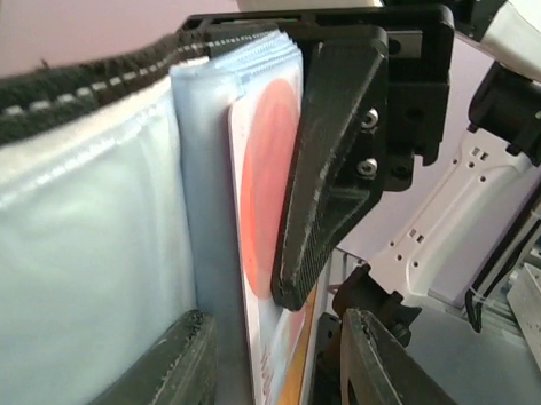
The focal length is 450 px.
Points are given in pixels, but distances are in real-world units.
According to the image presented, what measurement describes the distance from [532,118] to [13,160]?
0.460m

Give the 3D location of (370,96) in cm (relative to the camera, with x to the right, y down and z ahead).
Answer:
(2.9, -3.1, 12.8)

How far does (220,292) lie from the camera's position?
9.2 cm

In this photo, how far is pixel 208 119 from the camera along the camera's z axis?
79mm

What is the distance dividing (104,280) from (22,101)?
0.093 ft

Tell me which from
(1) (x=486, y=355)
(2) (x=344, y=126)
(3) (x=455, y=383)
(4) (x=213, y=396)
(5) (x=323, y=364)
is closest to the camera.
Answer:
(4) (x=213, y=396)

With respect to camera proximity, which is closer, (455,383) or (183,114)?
(183,114)

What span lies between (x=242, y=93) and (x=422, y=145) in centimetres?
10.7

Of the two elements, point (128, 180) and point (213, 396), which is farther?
point (213, 396)

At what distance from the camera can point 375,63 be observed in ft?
0.416

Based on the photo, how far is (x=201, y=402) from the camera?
8.6 cm

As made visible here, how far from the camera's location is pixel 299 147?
12.0 centimetres

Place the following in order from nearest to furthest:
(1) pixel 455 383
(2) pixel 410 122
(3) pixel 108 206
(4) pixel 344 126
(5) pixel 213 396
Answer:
(3) pixel 108 206 < (5) pixel 213 396 < (4) pixel 344 126 < (2) pixel 410 122 < (1) pixel 455 383

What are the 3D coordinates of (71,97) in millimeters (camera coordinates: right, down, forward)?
(-26, -14, 58)

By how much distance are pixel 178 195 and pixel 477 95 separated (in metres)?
0.440

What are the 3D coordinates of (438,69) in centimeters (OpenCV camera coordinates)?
(5.8, -4.6, 15.2)

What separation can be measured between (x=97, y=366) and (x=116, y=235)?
0.020 meters

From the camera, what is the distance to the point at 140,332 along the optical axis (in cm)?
7.7

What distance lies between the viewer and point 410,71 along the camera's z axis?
0.155 metres

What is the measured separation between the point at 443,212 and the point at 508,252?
0.396 metres

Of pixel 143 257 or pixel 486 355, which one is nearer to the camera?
pixel 143 257

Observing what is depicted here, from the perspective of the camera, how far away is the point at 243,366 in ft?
0.328

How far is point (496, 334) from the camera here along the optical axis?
0.803m
